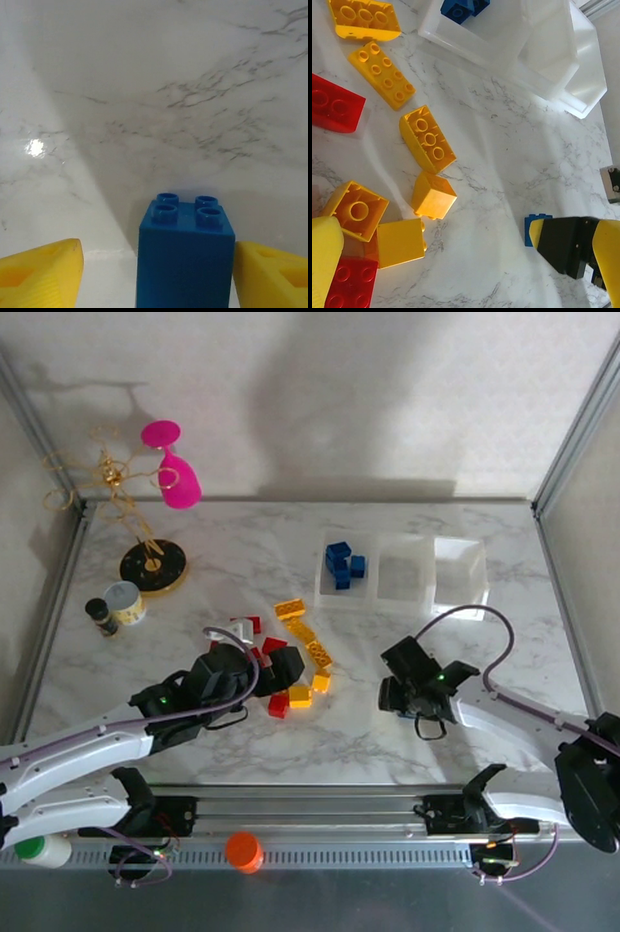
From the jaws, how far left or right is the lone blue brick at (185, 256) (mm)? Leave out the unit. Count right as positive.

9

